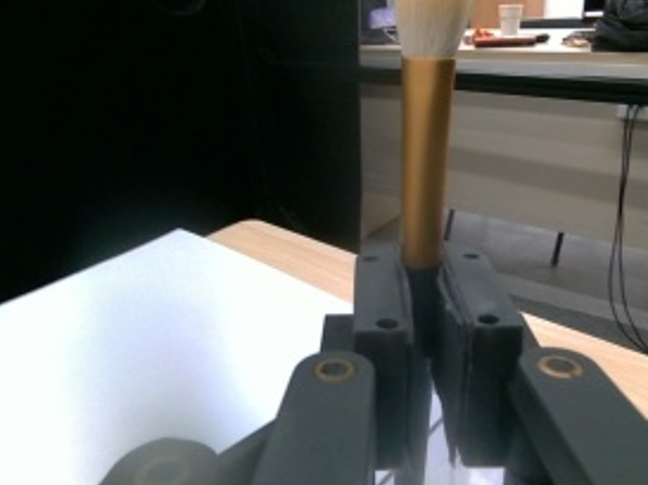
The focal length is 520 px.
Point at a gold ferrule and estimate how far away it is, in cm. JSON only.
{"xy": [426, 72], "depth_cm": 8.5}
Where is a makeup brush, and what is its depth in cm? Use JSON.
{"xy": [433, 3], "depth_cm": 8.0}
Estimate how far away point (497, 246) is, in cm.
194.0
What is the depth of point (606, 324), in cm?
149.8
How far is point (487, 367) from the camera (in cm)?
7.7
